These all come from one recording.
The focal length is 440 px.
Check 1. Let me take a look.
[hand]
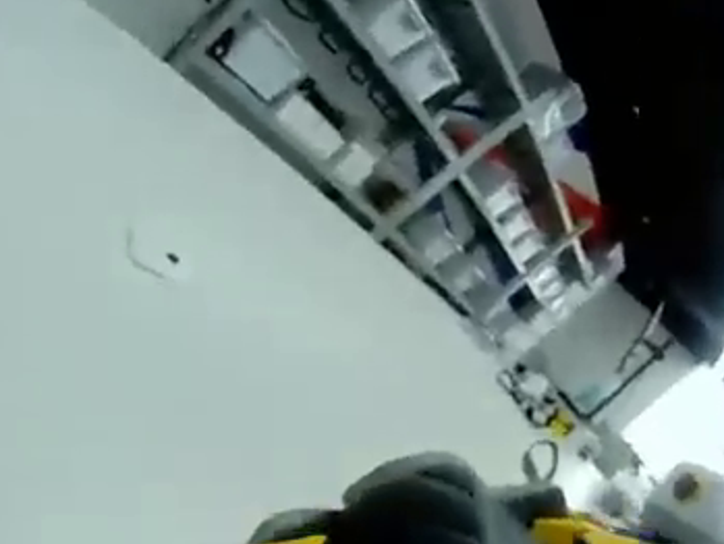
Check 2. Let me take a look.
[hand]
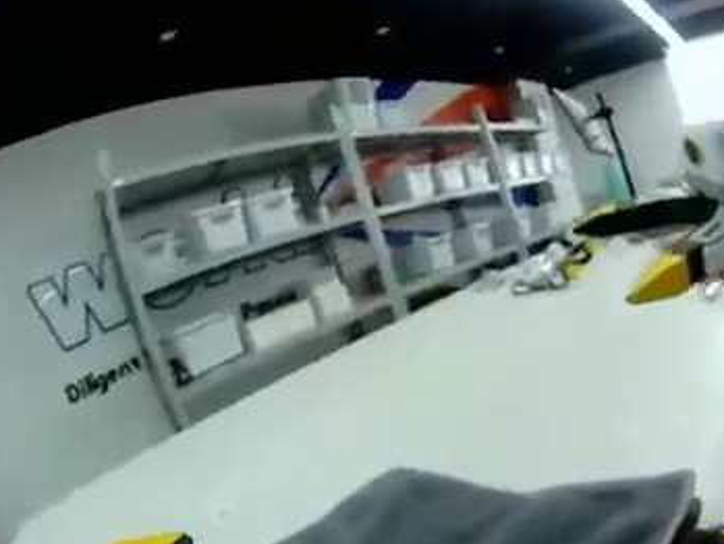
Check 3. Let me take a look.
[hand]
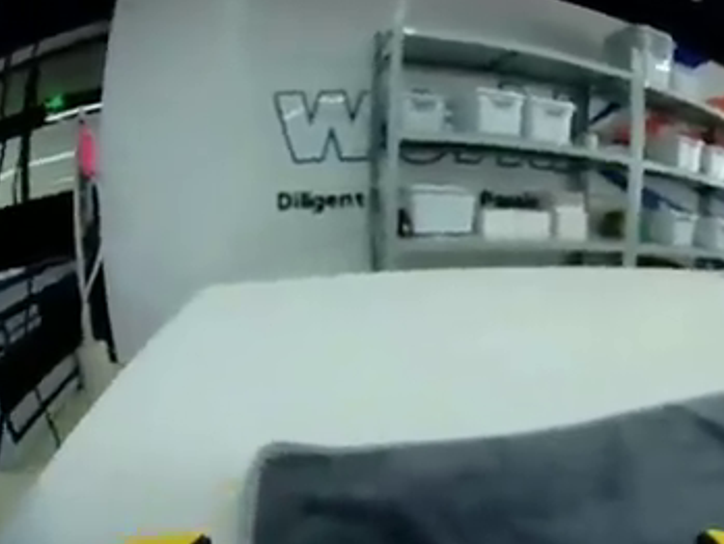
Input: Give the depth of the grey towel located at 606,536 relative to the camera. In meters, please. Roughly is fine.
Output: The estimated depth of the grey towel located at 606,536 from the camera is 0.2 meters.
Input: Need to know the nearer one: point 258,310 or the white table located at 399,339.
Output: Checking point 258,310 against the white table located at 399,339, the one with less depth is the white table located at 399,339.
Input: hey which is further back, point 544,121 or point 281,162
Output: Of the pair point 544,121 and point 281,162, the one farther out is point 281,162.
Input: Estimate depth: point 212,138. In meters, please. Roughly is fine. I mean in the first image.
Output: Point 212,138 appears at a camera distance of 0.6 meters.
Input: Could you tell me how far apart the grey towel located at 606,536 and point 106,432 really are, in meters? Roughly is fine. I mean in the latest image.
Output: The vector from the grey towel located at 606,536 to point 106,432 has a length of 0.4 meters.
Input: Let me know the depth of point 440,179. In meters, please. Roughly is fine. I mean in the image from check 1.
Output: The picture puts point 440,179 at a depth of 2.5 meters.
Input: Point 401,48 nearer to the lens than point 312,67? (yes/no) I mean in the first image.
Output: Yes
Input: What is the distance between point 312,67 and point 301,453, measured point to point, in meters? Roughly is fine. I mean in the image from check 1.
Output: The 3D distance between point 312,67 and point 301,453 comes to 2.6 meters.
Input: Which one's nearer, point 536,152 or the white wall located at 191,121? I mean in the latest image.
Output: Measured from the camera, the closer of point 536,152 and the white wall located at 191,121 is the white wall located at 191,121.
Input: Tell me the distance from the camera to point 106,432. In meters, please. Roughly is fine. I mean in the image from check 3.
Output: Along the camera's viewing axis, point 106,432 is 0.3 meters out.
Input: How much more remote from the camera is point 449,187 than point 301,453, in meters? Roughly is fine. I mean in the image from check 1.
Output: From the viewpoint, point 449,187 is farther than point 301,453 by approximately 3.3 meters.
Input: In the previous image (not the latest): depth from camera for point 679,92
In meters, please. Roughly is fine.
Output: By my estimate, point 679,92 is 4.2 meters from the camera.
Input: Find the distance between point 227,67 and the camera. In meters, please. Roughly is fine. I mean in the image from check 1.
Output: The estimated depth of point 227,67 from the camera is 1.9 meters.
